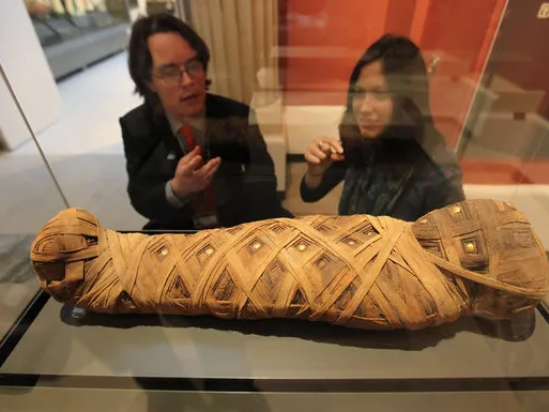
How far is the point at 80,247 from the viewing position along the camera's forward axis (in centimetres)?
59

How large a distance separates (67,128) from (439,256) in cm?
97

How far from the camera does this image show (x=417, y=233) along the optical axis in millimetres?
572

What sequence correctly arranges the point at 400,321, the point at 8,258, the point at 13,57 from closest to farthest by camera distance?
the point at 400,321 → the point at 13,57 → the point at 8,258

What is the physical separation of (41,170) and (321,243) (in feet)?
3.01

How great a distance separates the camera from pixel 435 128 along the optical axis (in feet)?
3.19

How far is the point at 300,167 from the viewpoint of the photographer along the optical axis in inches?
42.4

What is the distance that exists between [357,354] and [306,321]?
0.35 feet

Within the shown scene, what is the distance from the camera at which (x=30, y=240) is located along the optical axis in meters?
0.98

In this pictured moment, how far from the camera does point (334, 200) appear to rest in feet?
3.78

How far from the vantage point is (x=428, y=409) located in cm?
54

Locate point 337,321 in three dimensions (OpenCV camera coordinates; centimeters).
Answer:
(11, 19, 57)

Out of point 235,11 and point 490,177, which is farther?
point 490,177

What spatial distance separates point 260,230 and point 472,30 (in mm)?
885

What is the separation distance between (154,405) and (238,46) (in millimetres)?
803

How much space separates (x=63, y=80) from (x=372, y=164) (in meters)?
0.80

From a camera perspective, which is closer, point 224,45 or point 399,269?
point 399,269

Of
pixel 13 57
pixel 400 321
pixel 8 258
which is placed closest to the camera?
pixel 400 321

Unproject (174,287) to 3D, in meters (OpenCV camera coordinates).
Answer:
(-0.17, 0.14, 0.57)

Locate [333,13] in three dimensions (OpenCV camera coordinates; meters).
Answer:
(0.15, -0.50, 0.88)

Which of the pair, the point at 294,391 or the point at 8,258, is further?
the point at 8,258

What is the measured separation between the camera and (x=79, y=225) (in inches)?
23.6

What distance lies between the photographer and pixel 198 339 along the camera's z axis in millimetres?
622
